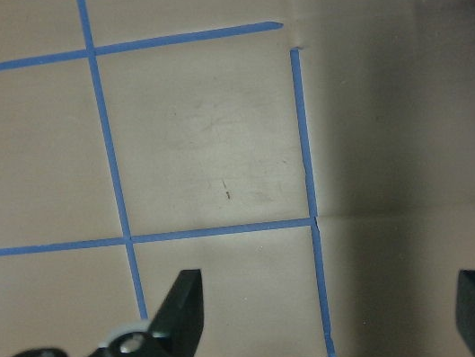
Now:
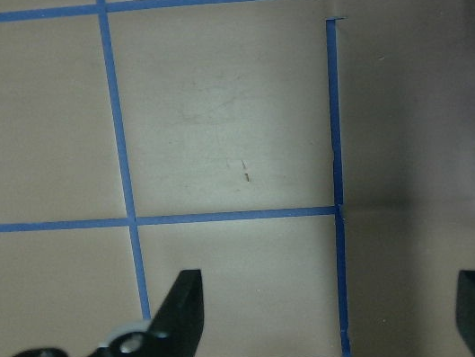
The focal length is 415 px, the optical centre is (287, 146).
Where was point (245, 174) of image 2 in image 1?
[226, 193]
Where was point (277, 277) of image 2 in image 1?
[261, 286]
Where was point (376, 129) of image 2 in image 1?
[343, 147]
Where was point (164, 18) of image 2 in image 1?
[146, 57]
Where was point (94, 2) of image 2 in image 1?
[84, 47]
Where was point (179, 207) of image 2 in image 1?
[169, 225]
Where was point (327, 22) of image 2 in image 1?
[291, 52]
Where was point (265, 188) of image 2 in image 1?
[245, 205]
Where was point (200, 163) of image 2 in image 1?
[185, 184]
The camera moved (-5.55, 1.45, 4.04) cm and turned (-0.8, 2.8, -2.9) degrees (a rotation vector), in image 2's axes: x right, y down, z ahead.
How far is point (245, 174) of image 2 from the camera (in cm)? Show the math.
Match in image 1: (226, 193)
Lens distortion: small
Without the rotation = (226, 193) rotated by (0.8, -2.8, 2.9) degrees = (203, 184)
Disparity in x = 203 - 245 = -42 px
Pixels from centre = 203 - 287 = -84 px
Depth = (focal length · move right - pixels from centre · move ahead) / disparity = (415 · (-5.55) - (-84) · 4.04) / (-42) = (-2303.25 - (-339.36)) / (-42) = -1963.89 / (-42) = 46.8 cm
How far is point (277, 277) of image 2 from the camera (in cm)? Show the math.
Match in image 1: (261, 286)
Lens distortion: small
Without the rotation = (261, 286) rotated by (0.8, -2.8, 2.9) degrees = (234, 278)
Disparity in x = 234 - 277 = -43 px
Pixels from centre = 234 - 287 = -53 px
Depth = (focal length · move right - pixels from centre · move ahead) / disparity = (415 · (-5.55) - (-53) · 4.04) / (-43) = (-2303.25 - (-214.12)) / (-43) = -2089.13 / (-43) = 48.6 cm
